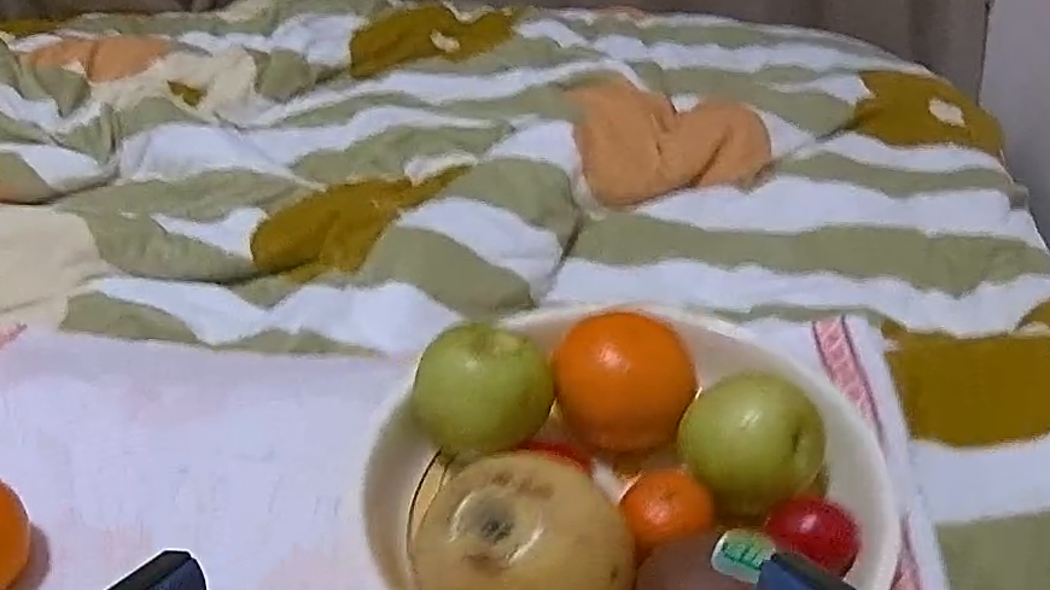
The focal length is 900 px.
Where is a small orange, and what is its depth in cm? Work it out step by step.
Position in the image: (626, 377)
Opposite edges: (614, 311), (638, 453)
Apparent size = √((638 − 614)² + (453 − 311)²) = 144 px
True size ≈ 5.6 cm
Distance = focal length × true size / apparent size = 900 × 5.6 / 144 = 35.0 cm
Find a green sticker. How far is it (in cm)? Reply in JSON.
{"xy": [740, 551], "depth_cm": 26.9}
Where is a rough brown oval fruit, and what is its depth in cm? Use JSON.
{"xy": [519, 556], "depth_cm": 25.6}
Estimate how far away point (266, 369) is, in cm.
42.9
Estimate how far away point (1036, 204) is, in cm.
102.7
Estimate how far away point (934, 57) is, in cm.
125.0
